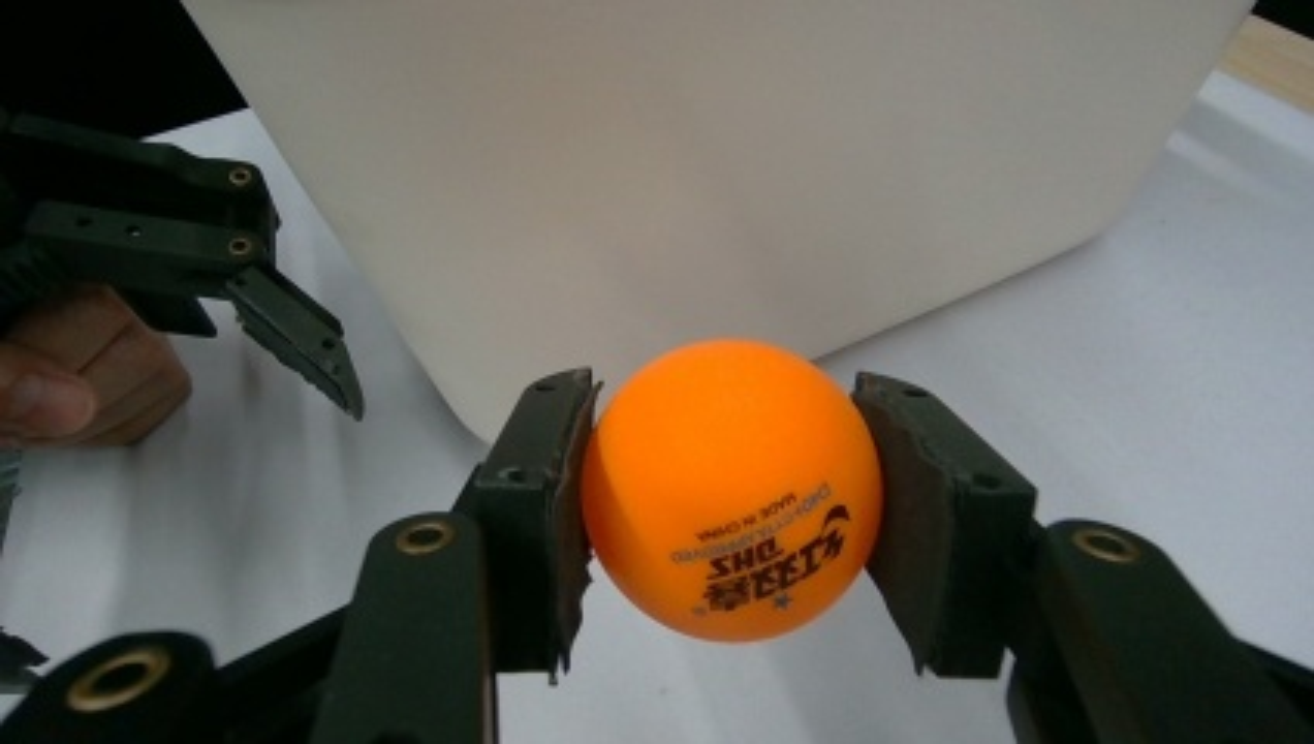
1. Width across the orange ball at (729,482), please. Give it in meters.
About 0.033 m.
